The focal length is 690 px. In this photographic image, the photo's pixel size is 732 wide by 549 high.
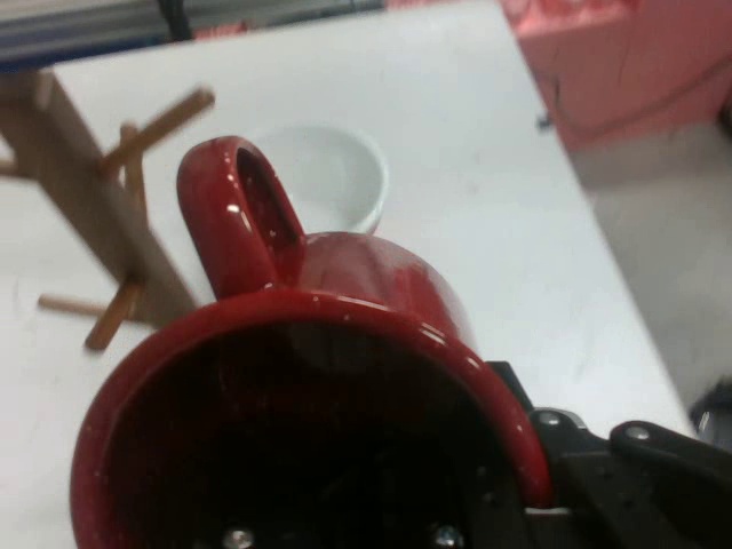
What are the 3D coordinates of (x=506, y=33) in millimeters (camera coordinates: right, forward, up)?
(147, 736, 254)

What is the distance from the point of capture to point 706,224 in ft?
4.33

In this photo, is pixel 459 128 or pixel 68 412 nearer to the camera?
pixel 68 412

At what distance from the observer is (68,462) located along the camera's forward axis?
511 mm

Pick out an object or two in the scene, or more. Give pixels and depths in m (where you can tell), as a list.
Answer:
- bowl (331, 177): 0.592 m
- red mug (331, 378)

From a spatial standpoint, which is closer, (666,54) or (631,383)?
(631,383)

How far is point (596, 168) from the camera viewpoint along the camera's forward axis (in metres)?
1.42

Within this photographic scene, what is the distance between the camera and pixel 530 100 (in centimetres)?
67.7

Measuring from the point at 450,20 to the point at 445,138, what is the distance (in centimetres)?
17.9

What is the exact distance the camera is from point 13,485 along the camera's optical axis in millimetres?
503

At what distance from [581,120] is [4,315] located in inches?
43.01

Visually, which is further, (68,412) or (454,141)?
(454,141)

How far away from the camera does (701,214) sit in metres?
1.33

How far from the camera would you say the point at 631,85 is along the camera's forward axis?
128.4 cm

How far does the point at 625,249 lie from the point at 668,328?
17.4cm

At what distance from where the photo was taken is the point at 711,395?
1140mm

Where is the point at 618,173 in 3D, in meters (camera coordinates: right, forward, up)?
(0.507, 1.405, 0.203)

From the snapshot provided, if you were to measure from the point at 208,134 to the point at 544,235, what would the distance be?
34.1 cm
